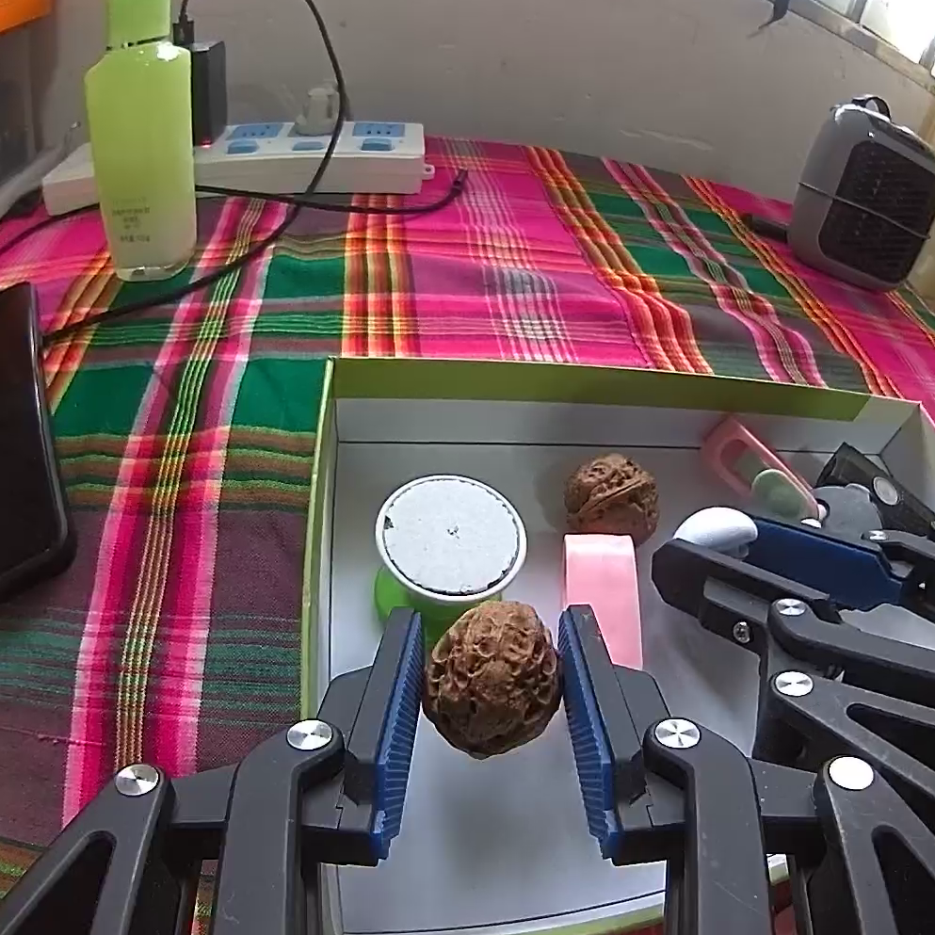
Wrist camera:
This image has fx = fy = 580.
In this image, would the walnut at (x=491, y=692) be right or left of the green bottle at (x=141, y=80)? Answer: Right
From where the camera sits, is the green bottle at (x=141, y=80) farther or closer than the walnut at (x=491, y=692)? Answer: Farther
with the green bottle at (x=141, y=80) as reference, is the walnut at (x=491, y=692) up or down in the image Answer: Down
Would the gripper, opening to 10 millimeters, be too small for the walnut at (x=491, y=692)? Answer: Yes
